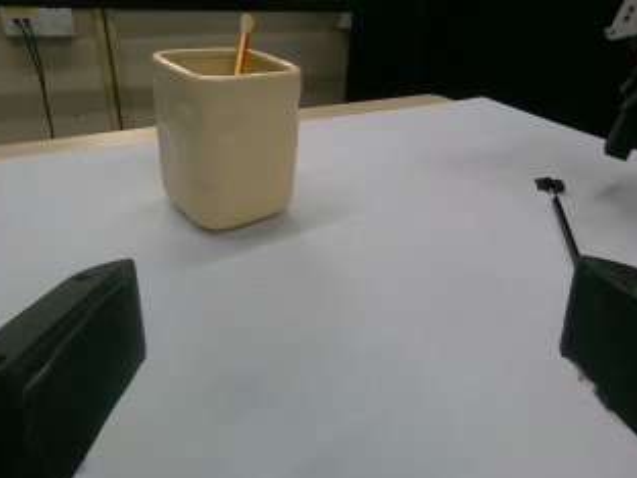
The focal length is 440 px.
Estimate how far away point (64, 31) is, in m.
1.221
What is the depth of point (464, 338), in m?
0.252
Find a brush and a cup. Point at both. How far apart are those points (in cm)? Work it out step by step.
Brush: at (562, 215), depth ~ 38.3 cm
Cup: at (227, 139), depth ~ 28.1 cm
Gap in the image plane ~ 27.5 cm
Depth gap = 38.3 - 28.1 = 10.2 cm
Distance = sqrt(gap in the image plane**2 + depth gap**2) = sqrt(27.5**2 + 10.2**2) = 29.3 cm
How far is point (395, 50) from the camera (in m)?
1.462
